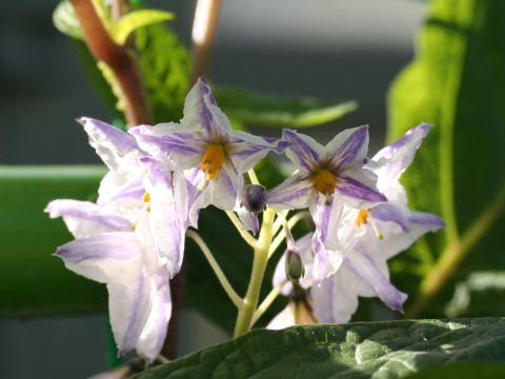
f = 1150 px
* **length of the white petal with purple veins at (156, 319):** 0.021 m
